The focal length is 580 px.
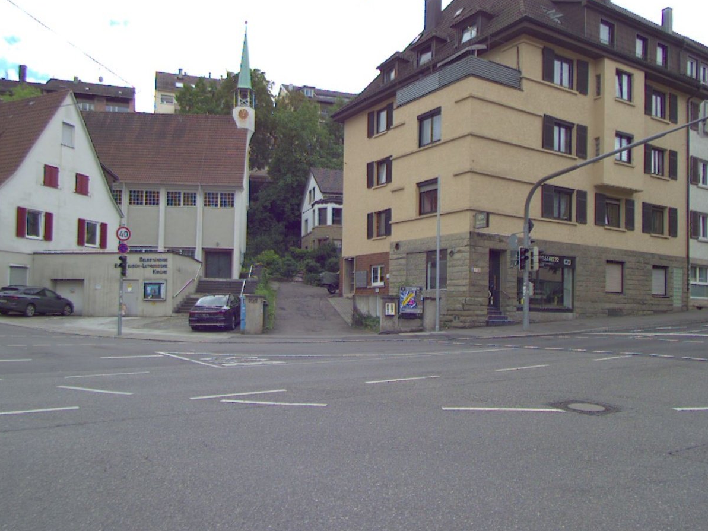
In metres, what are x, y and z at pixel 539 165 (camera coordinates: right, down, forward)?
(8.32, -4.33, 27.38)

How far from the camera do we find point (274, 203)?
65986mm

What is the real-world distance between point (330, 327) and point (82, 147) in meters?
22.1

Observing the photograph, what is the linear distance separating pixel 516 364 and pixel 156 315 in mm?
20770

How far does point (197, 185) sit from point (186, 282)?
1768cm

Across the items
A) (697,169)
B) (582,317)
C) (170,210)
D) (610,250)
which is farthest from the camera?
(170,210)

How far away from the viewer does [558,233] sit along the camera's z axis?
91.8 ft

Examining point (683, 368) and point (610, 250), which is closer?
point (683, 368)

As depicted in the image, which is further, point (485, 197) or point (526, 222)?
point (485, 197)

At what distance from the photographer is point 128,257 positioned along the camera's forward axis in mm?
30948

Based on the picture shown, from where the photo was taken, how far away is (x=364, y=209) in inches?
1426

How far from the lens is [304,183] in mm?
60958

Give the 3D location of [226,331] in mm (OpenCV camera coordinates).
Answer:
(-5014, 2486, 22626)

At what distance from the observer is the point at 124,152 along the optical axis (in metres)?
49.2

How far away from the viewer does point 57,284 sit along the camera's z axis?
32113 millimetres

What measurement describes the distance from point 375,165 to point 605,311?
15.1 metres

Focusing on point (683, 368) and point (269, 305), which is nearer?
point (683, 368)

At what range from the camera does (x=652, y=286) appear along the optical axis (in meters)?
32.6

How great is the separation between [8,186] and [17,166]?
1.31m

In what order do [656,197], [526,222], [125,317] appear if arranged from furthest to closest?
1. [656,197]
2. [125,317]
3. [526,222]

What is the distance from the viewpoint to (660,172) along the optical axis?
33.1m

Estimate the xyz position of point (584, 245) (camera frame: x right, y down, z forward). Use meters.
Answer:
(10.94, -0.86, 28.95)

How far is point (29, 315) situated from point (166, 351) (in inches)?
636
